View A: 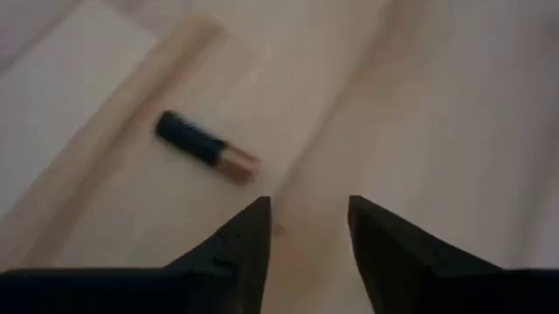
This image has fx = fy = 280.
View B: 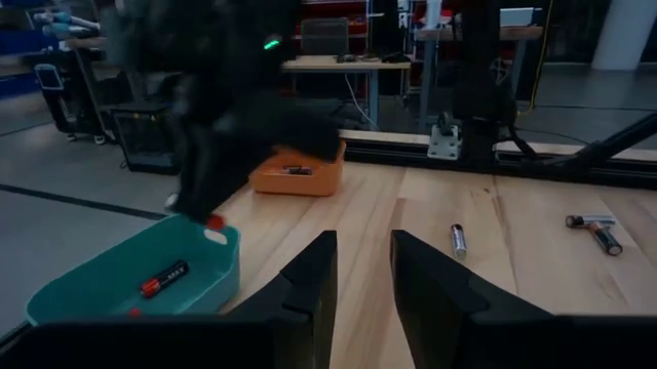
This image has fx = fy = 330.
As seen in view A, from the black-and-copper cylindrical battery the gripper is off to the right.
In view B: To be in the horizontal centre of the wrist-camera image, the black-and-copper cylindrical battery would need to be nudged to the left.
